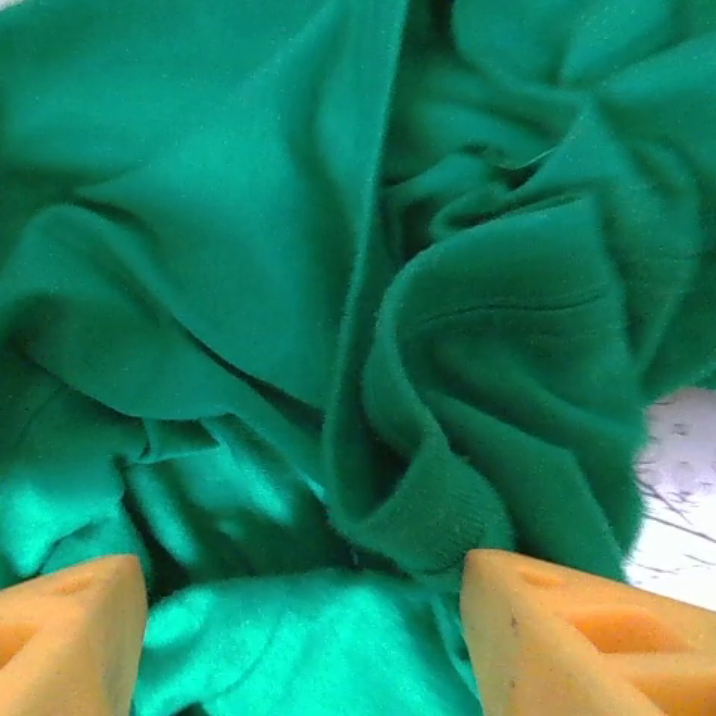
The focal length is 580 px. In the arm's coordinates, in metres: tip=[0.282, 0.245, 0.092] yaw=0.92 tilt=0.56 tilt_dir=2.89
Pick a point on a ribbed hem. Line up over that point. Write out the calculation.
Ribbed hem: at (440, 515)
Going straight down, the gripper lands at: (341, 528)
Offset right in the picture ~ 0.022 m
Offset up in the picture ~ 0.008 m
Picture right, in the arm's axes = (cos(yaw), sin(yaw)) = (cos(0.92), sin(0.92)) = (0.606, 0.796)
Picture up, in the arm's axes = (-sin(yaw), cos(yaw)) = (-0.796, 0.606)
Move = offset right * picture right + offset up * picture up = 0.022 * (0.606, 0.796) + 0.008 * (-0.796, 0.606) = (0.007, 0.022) m
Target = tip + move = (0.282, 0.245) + (0.007, 0.022) = (0.289, 0.267) m
Length of the move = sqrt(0.007**2 + 0.022**2) = 0.023 m
Lined up before moving (within 0.02 m)? 0.023 >= 0.02, so no
